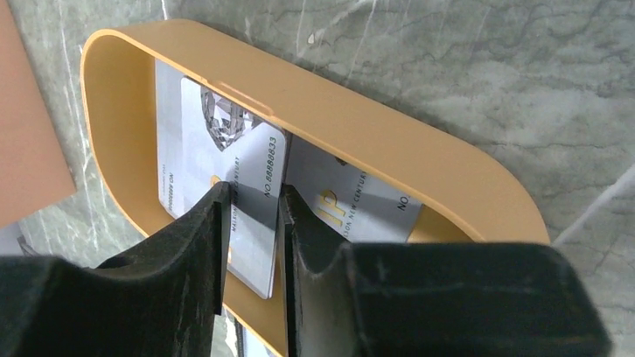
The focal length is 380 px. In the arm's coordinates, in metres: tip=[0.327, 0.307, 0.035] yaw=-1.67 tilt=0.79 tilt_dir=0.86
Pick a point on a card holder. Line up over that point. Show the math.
Card holder: at (478, 208)
Spot straight below the gripper: (256, 192)
Offset right in the image ≈ 0.076 m
Offset up in the image ≈ 0.031 m (measured parallel to the ground, though from here the point appears below the landing spot)
Image right, in the arm's axes = (cos(yaw), sin(yaw)) = (cos(-1.67), sin(-1.67)) = (-0.099, -0.995)
Image up, in the arm's axes = (-sin(yaw), cos(yaw)) = (0.995, -0.099)
Move = offset right × image right + offset up × image up = 0.076 × (-0.099, -0.995) + 0.031 × (0.995, -0.099) = (0.023, -0.079) m
Target = tip + move = (0.327, 0.307) + (0.023, -0.079) = (0.350, 0.228) m
Length of the move = √(0.023² + (-0.079)²) = 0.082 m
Lined up already (within 0.02 m)? 0.082 ≥ 0.02, so no
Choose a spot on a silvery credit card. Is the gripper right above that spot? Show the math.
Silvery credit card: at (234, 144)
Spot straight below the gripper: (256, 192)
Offset right in the image ≈ -0.004 m
Offset up in the image ≈ 0.022 m
Image right, in the arm's axes = (cos(yaw), sin(yaw)) = (cos(-1.67), sin(-1.67)) = (-0.099, -0.995)
Image up, in the arm's axes = (-sin(yaw), cos(yaw)) = (0.995, -0.099)
Move = offset right × image right + offset up × image up = -0.004 × (-0.099, -0.995) + 0.022 × (0.995, -0.099) = (0.022, 0.002) m
Target = tip + move = (0.327, 0.307) + (0.022, 0.002) = (0.349, 0.309) m
Length of the move = √(0.022² + 0.002²) = 0.022 m
Lined up (within 0.02 m)? 0.022 ≥ 0.02, so no
